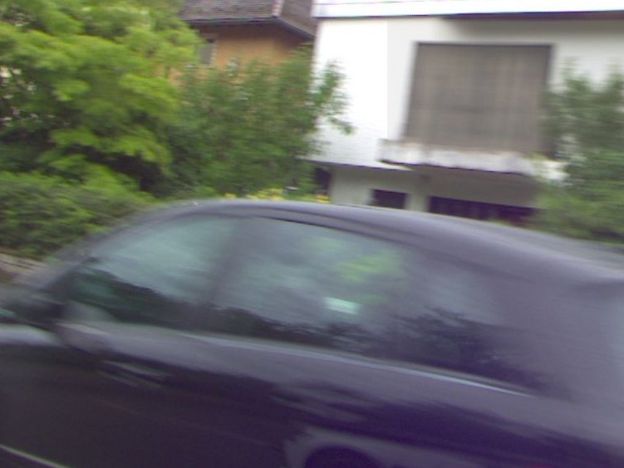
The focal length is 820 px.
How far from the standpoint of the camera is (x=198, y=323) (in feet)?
9.80

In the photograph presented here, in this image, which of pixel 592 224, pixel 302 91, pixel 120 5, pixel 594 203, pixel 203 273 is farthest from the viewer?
pixel 120 5

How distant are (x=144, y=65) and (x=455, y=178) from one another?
5607 millimetres

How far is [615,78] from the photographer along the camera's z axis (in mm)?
8012

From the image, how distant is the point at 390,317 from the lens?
2.45 m

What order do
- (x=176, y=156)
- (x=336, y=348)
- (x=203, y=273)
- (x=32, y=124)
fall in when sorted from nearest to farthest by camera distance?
(x=203, y=273) → (x=336, y=348) → (x=32, y=124) → (x=176, y=156)

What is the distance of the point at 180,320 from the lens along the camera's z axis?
3027 mm

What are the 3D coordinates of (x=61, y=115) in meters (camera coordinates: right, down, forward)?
(-4.82, -2.26, 18.18)

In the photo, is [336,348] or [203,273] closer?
[203,273]

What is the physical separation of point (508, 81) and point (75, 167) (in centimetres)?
836

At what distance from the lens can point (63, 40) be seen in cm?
1534

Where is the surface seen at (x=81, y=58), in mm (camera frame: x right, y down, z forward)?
(-3643, -2770, 14890)

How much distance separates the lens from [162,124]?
17.8 m

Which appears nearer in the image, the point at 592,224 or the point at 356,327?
the point at 356,327

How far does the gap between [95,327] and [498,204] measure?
11.6 metres

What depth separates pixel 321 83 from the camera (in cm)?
1685

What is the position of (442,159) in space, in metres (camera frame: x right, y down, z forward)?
(2.20, -1.22, 13.69)

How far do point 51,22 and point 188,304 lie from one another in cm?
1326

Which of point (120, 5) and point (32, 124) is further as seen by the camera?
point (120, 5)

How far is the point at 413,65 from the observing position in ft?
49.9

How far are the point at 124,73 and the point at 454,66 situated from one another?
573 cm

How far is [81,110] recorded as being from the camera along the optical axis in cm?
1553

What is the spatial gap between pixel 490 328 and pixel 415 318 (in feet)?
0.83
